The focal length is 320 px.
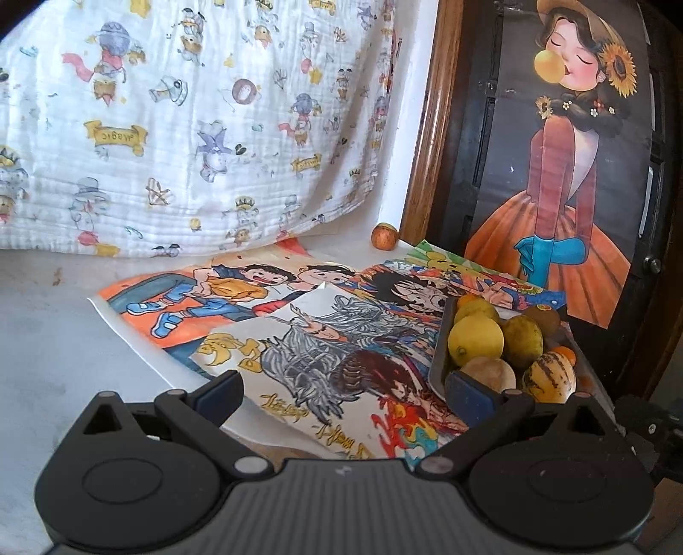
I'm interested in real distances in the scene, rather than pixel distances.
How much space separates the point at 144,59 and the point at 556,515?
0.386 meters

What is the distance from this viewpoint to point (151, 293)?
11.17 inches

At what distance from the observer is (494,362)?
0.730 feet

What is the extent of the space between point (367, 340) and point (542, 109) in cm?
98.4

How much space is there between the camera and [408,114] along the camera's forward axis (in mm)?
751

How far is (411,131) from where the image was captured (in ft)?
2.492

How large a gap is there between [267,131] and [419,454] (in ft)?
1.304

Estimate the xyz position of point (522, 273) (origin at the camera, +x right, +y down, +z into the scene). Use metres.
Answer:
(0.576, -0.073, 0.907)

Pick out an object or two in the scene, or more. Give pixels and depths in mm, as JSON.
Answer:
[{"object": "printed cloth", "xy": [192, 128], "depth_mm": 278}, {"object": "tray", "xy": [438, 363], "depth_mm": 264}]

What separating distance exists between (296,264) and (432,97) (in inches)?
23.77

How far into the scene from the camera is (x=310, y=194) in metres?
0.501

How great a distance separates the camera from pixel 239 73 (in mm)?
289

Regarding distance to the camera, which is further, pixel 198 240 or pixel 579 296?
pixel 579 296

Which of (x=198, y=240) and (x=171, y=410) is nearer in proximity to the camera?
(x=171, y=410)

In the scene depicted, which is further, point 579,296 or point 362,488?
point 579,296

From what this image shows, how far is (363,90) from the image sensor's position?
547mm

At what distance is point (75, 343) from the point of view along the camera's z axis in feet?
0.664

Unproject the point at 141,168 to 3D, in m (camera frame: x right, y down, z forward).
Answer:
(-0.202, -0.126, 0.248)
